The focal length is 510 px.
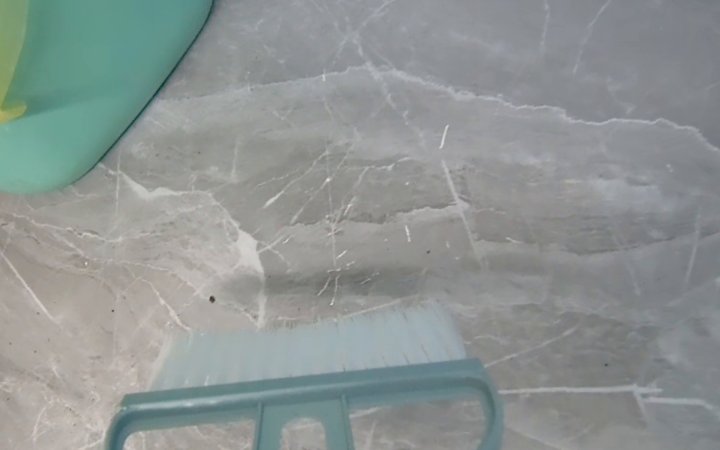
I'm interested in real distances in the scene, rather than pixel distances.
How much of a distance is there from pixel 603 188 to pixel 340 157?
0.115 m

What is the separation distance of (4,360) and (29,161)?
0.097 m

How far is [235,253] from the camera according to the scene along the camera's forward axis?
9.53 inches

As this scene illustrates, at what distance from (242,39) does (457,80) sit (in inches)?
4.79

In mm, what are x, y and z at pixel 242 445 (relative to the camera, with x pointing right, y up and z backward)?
(-51, -89, -210)

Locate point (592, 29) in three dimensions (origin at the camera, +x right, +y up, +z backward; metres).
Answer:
(0.105, 0.084, -0.255)

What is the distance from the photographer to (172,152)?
0.880 feet

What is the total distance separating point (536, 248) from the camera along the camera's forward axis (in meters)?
0.222

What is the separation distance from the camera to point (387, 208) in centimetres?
23.8

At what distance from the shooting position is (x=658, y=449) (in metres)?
0.190

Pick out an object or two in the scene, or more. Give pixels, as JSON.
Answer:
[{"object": "blue brush", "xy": [307, 368]}]

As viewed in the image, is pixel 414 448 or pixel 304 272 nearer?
pixel 414 448

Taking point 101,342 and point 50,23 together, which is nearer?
point 50,23

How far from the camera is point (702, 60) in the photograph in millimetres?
241

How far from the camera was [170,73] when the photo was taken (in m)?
0.287

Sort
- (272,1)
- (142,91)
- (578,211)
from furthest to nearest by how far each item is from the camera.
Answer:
(272,1) > (142,91) > (578,211)

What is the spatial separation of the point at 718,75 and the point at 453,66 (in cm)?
10.9

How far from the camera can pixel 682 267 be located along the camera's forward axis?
0.692ft
